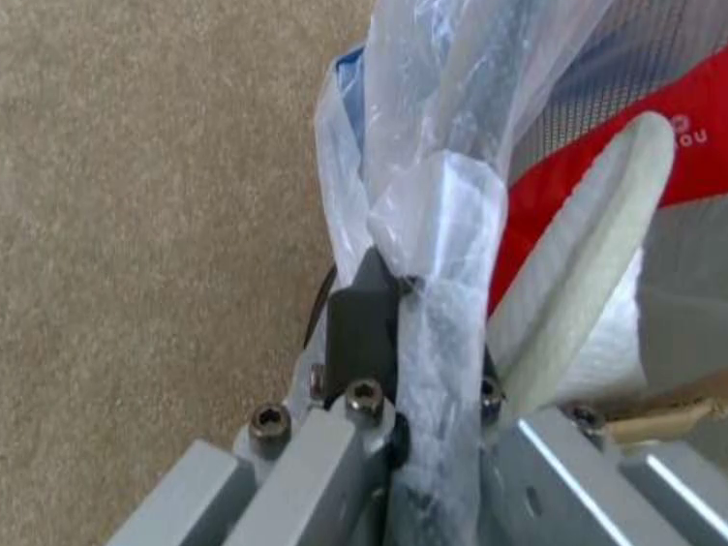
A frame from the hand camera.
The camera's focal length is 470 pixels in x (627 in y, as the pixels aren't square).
Can you tell if the spot at [190, 30] is closer to the camera than the spot at [131, 355]? Write 1 for yes and 0 for no. Answer: 0
Let me know the depth of the spot at [34, 516]. Answer: 31.7 cm
How much distance separates the camera from the spot at [30, 480]? Answer: 32.2 cm
